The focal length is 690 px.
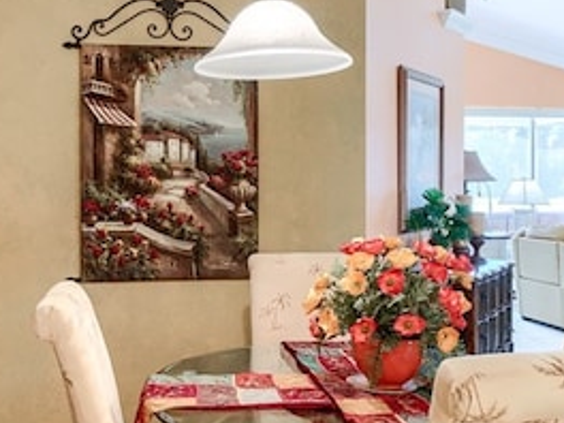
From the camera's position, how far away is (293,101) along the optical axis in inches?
141

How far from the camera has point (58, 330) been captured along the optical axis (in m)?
1.61

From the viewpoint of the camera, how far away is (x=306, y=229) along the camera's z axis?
3.64 m

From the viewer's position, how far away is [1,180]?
127 inches

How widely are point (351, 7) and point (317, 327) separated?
2157 millimetres

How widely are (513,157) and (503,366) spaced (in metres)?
9.20

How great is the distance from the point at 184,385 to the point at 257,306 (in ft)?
2.76

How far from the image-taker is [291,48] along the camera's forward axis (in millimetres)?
1889

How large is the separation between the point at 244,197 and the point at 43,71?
3.83 feet

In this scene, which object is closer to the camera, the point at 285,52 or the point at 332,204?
the point at 285,52

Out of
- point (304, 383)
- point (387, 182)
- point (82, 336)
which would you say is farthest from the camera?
point (387, 182)

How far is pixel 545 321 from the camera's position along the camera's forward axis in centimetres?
660

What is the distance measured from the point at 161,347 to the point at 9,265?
850mm

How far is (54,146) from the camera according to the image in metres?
3.29

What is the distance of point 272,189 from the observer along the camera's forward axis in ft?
11.7

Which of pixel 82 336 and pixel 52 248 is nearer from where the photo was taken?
pixel 82 336

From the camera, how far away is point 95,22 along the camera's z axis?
3.29 meters

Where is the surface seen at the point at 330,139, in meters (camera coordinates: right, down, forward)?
(0.24, -0.38, 3.66)

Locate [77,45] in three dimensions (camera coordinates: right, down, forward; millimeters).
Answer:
(-1001, -810, 3276)

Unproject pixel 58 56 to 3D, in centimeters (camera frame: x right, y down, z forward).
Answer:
(-109, -76, 327)

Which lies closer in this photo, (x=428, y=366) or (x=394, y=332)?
(x=394, y=332)

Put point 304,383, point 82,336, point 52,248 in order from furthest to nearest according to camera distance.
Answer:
point 52,248 > point 304,383 > point 82,336

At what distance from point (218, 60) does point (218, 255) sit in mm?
1633
